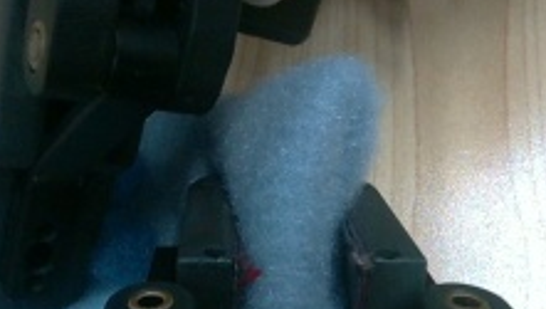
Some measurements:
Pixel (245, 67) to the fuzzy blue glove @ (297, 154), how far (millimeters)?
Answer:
About 60 mm.
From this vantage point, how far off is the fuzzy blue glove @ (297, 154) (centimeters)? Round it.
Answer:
About 9 cm.
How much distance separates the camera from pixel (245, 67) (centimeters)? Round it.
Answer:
About 14 cm.
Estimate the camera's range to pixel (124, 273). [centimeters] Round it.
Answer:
About 10 cm.
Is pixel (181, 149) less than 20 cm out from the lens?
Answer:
Yep.
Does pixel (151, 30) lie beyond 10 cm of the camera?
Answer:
Nope.
